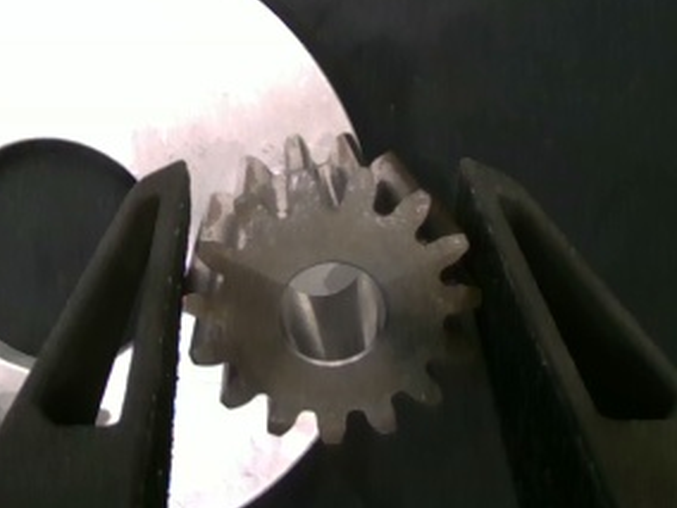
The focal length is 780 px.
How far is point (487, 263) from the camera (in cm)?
10.0
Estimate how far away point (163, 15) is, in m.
0.157
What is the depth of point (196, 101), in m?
0.159
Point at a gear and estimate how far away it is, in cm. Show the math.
Position in the image: (303, 316)
Edge pixels: (198, 240), (446, 338)
Apparent size = √((446 − 198)² + (338 − 240)²) = 267 px
Physical size ≈ 3.6 cm
Distance = focal length × physical size / apparent size = 780 × 3.6 / 267 = 10.5 cm
